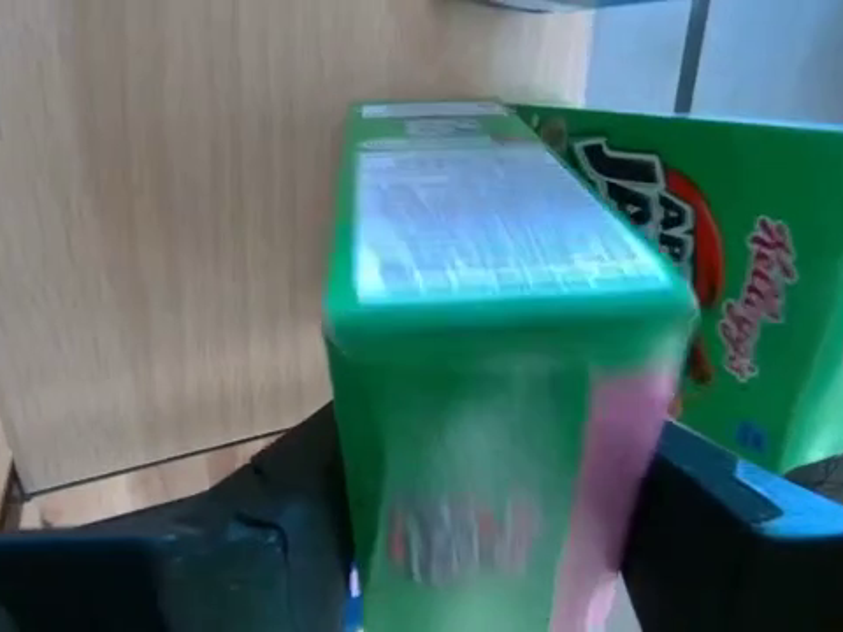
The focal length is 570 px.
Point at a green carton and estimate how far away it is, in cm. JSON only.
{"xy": [508, 353], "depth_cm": 5.8}
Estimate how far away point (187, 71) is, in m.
0.148
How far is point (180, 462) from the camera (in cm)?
18.5
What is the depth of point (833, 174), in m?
0.105
